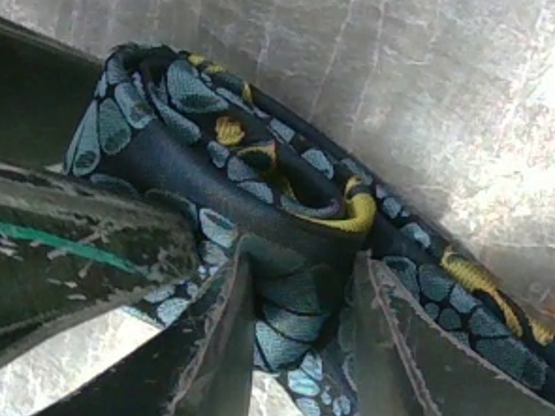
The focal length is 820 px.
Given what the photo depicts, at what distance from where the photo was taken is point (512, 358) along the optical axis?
0.445ft

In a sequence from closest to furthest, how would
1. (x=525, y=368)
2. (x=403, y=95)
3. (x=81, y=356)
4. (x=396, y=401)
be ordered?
(x=396, y=401) < (x=525, y=368) < (x=403, y=95) < (x=81, y=356)

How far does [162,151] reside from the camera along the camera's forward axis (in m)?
0.146

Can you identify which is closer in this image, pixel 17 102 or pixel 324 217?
pixel 324 217

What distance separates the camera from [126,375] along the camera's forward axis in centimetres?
9.4

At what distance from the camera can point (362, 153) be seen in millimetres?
161

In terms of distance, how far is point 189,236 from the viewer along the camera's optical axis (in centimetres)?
14.7

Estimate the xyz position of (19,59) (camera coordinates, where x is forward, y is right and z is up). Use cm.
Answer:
(17.0, -5.3, 3.1)

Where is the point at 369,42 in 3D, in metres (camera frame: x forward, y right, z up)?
(0.158, 0.018, 0.033)

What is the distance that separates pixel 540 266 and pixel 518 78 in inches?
1.31

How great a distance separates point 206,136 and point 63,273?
1.37 inches

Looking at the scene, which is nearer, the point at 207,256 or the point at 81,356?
the point at 207,256

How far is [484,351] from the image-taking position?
0.452 feet

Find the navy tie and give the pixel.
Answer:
(273, 174)

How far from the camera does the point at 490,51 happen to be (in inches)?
5.67

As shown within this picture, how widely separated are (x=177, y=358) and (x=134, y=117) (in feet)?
0.208

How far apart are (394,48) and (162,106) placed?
4.5 cm

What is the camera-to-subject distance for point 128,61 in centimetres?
15.8
